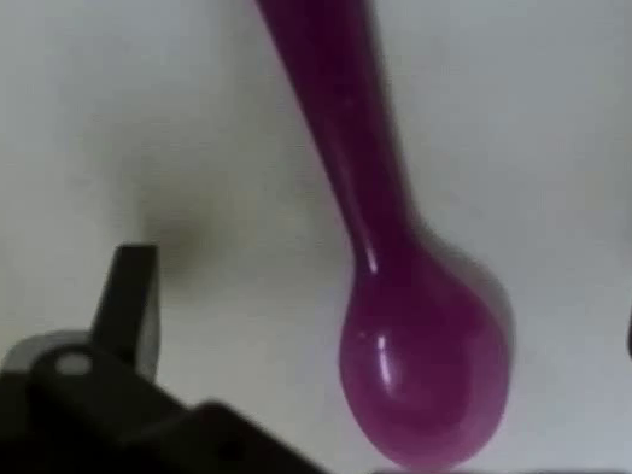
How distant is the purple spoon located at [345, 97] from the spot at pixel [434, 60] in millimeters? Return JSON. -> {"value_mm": 18}
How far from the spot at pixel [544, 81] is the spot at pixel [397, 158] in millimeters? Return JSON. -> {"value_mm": 30}
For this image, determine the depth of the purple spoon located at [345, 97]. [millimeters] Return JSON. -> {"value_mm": 156}
